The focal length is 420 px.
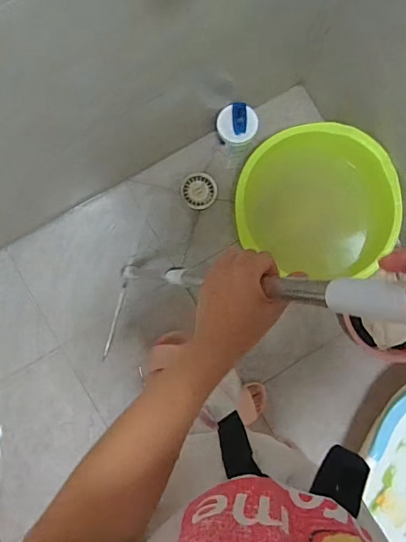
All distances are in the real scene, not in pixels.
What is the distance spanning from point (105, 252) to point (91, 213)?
0.400 feet

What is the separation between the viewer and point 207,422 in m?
0.546

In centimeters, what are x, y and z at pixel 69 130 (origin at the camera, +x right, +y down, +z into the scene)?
(-27.0, -28.4, 84.7)

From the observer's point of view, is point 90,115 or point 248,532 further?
point 90,115

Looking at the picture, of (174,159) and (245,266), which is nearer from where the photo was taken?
(245,266)

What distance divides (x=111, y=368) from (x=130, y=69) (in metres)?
0.783

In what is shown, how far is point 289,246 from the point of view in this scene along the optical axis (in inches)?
50.02

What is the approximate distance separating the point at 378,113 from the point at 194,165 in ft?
1.705

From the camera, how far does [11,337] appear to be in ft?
3.932

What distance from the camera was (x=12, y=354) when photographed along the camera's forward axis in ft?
3.903

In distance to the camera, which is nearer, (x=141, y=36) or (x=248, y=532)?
(x=248, y=532)

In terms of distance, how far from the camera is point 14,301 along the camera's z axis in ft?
3.967

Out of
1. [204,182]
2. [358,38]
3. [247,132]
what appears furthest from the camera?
[204,182]

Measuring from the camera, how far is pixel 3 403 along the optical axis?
1.166 m

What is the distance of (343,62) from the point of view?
109.9cm

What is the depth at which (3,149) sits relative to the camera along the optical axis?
2.682ft

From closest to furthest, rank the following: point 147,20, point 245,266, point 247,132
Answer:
point 245,266 → point 147,20 → point 247,132

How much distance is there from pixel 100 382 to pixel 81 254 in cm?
37.3

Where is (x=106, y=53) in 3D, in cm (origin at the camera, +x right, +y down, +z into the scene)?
(-16.2, -36.5, 70.4)

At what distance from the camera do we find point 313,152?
3.773 ft

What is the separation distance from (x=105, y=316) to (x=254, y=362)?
45.9 cm

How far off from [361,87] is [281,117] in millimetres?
298

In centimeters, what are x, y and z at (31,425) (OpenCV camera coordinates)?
(-47.2, 42.4, 115.4)
